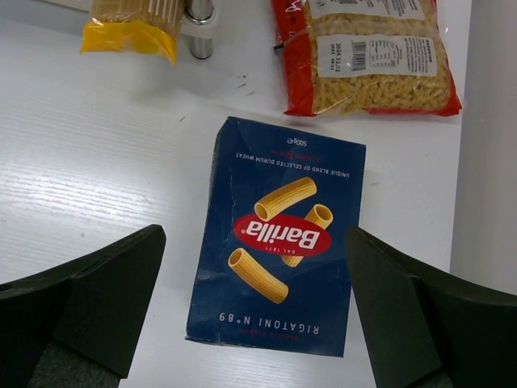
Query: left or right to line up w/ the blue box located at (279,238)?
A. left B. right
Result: B. right
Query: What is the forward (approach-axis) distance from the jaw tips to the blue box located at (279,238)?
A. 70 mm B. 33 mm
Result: A. 70 mm
